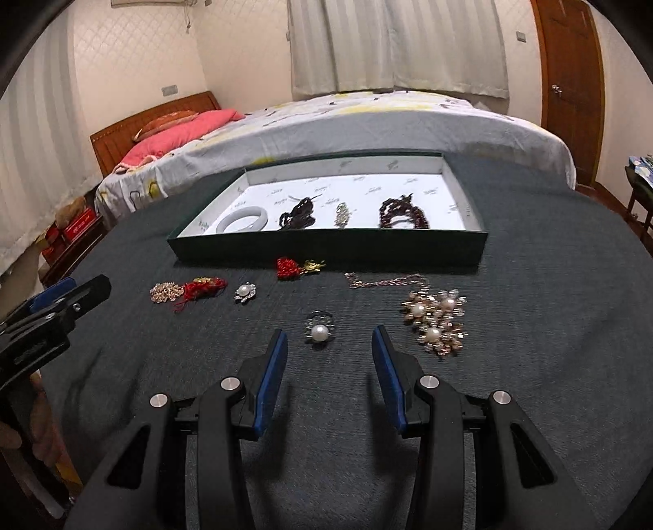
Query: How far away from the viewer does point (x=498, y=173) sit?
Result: Roughly 13 in from the viewpoint.
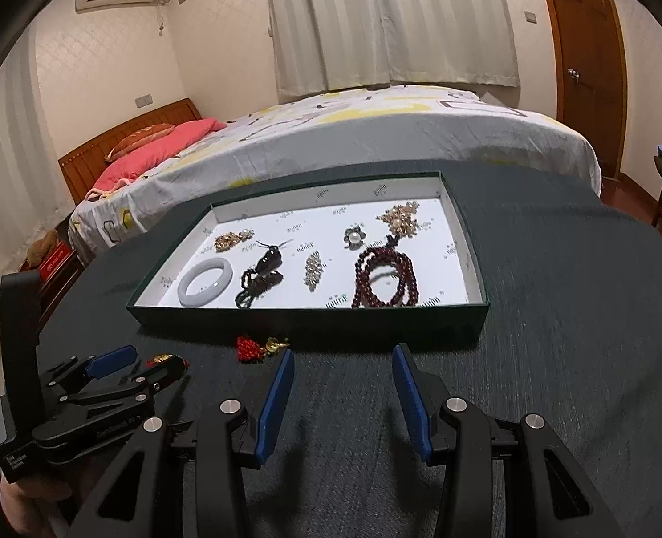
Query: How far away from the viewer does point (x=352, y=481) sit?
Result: Roughly 4 in from the viewpoint.
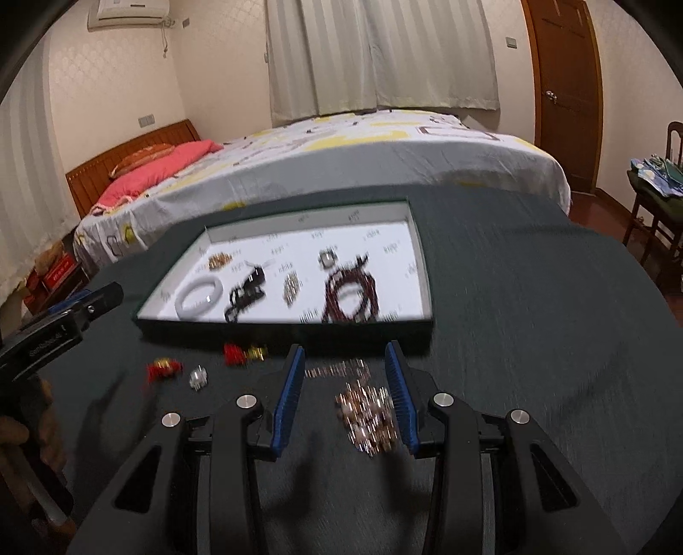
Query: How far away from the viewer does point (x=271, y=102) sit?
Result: Roughly 62 in from the viewpoint.
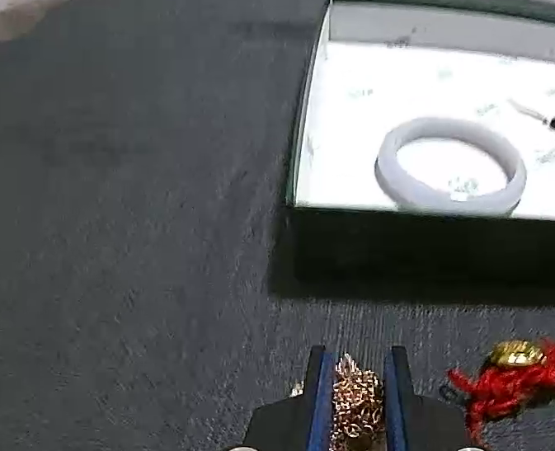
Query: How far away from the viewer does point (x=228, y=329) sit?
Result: Roughly 7 in from the viewpoint.
